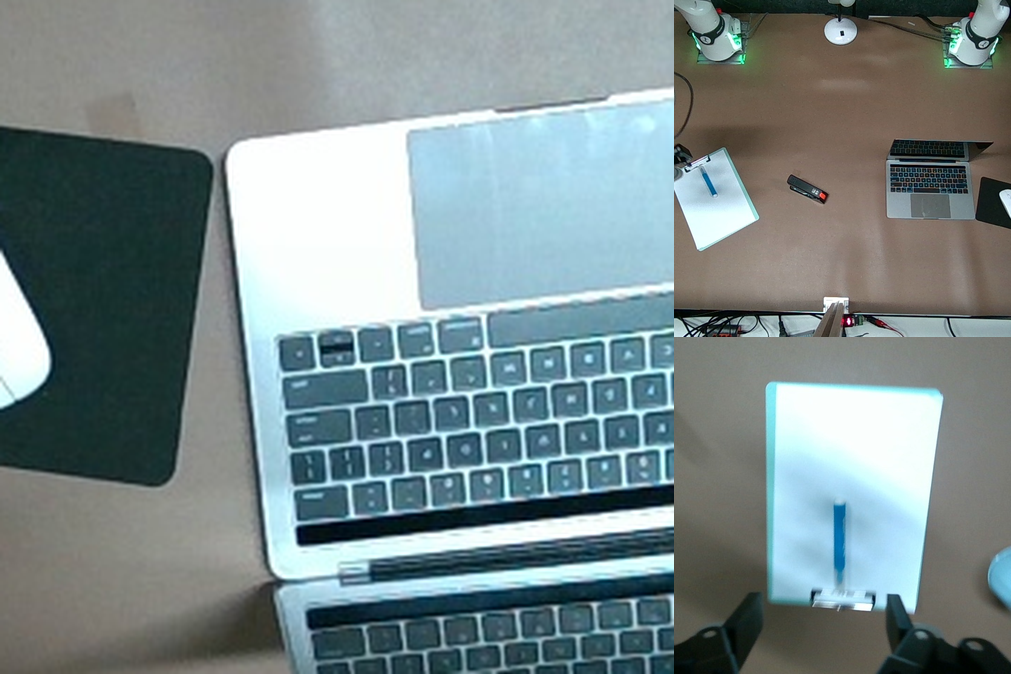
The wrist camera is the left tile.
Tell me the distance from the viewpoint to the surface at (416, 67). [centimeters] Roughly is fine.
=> 55 cm.
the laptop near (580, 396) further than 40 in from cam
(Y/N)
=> N.
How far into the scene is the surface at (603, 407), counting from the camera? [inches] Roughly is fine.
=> 22 in.
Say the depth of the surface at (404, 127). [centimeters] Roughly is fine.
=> 54 cm.
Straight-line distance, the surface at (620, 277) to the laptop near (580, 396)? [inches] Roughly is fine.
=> 2 in.
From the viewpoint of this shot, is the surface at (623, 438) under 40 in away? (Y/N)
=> Y.
